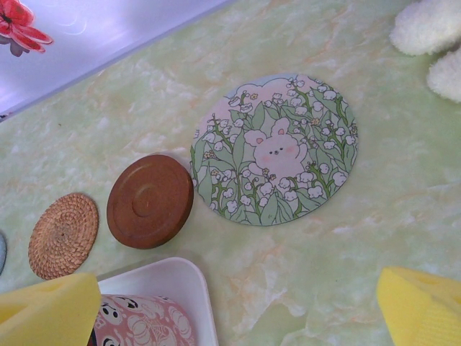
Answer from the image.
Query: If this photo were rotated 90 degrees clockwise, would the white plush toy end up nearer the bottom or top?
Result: bottom
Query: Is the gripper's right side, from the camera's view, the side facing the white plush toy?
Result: yes
